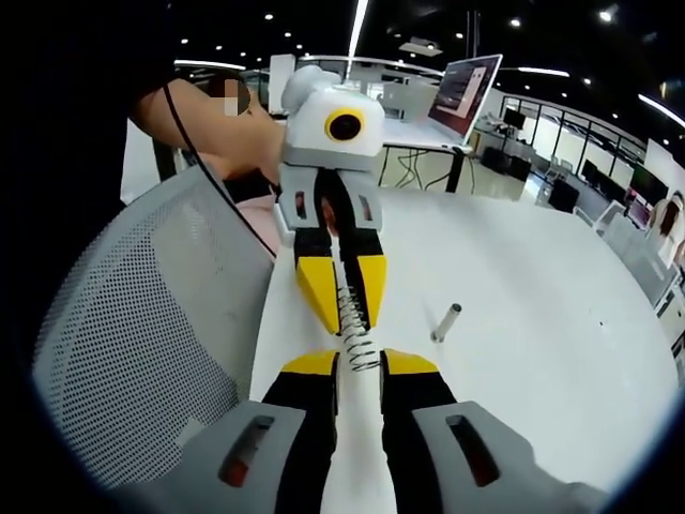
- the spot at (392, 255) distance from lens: 0.348 m
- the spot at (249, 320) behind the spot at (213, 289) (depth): 0.038 m
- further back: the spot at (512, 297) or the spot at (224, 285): the spot at (512, 297)
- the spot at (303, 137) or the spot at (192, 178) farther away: the spot at (192, 178)
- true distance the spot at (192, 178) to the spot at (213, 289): 0.124 m
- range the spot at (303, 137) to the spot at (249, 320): 0.209 m
